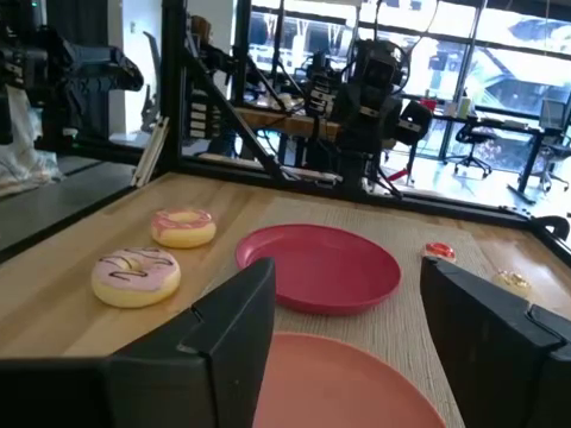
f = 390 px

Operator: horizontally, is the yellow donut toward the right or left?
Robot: left
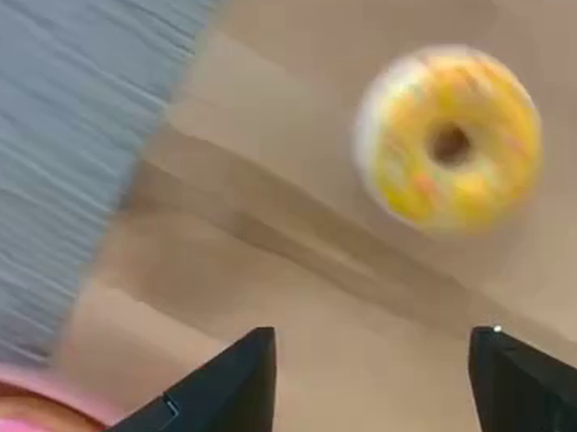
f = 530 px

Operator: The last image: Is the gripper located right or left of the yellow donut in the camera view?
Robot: left
